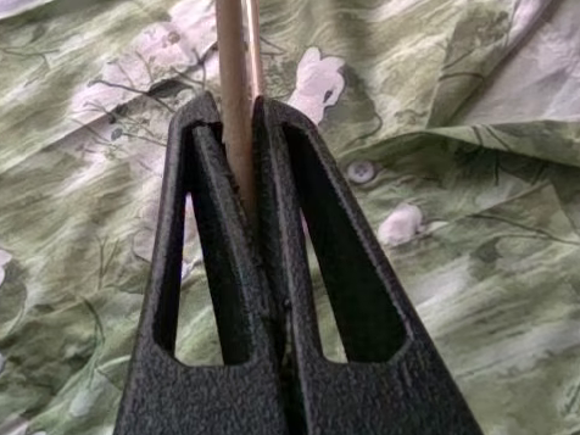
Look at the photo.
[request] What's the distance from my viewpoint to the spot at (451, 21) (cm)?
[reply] 43.1 cm
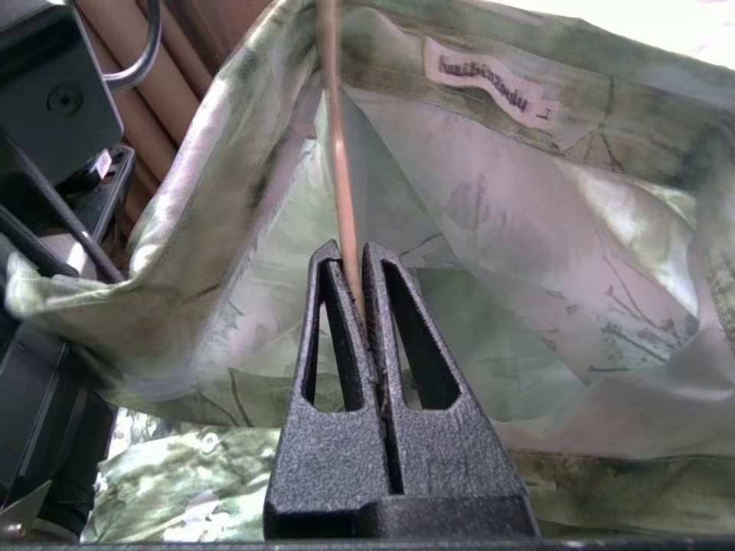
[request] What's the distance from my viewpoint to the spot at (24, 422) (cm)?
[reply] 35.9 cm
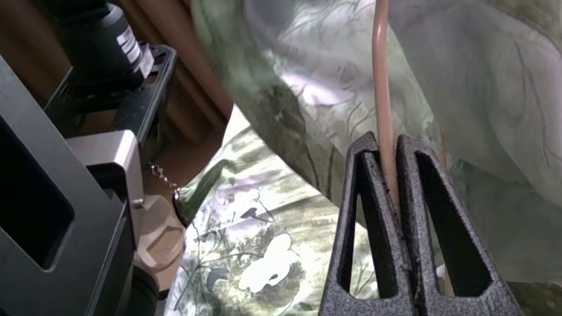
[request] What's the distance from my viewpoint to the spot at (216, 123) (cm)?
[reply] 172.9 cm
